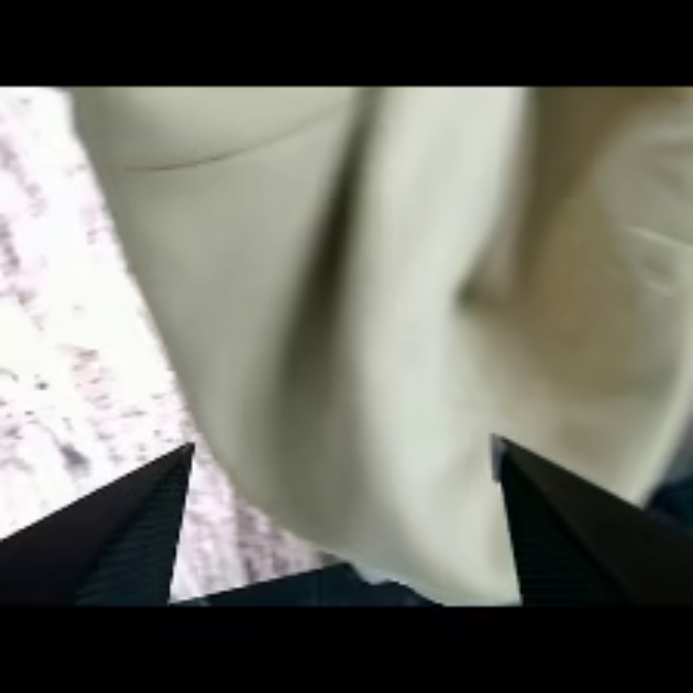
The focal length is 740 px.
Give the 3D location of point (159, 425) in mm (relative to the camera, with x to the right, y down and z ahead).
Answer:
(-69, 28, 313)

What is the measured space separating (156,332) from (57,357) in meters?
0.04

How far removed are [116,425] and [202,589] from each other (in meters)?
0.08

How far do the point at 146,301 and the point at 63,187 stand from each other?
55 mm

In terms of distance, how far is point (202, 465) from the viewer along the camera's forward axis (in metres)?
0.32

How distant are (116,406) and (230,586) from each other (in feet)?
0.31

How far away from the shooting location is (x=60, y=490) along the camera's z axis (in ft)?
0.97

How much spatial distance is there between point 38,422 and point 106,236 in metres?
0.08

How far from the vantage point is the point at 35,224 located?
28.8cm

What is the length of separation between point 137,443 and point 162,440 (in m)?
0.01

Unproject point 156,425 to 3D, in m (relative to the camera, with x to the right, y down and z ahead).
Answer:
(-0.070, 0.028, 0.312)

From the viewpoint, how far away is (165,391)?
1.029 feet

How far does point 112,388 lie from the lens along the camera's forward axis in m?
0.30

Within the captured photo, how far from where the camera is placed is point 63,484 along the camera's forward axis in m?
0.29

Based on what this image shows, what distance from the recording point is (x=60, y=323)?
293 millimetres

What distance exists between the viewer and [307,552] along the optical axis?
344 mm

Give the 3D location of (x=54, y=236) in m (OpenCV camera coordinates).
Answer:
(-0.105, -0.048, 0.291)

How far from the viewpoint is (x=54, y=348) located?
29.3 centimetres
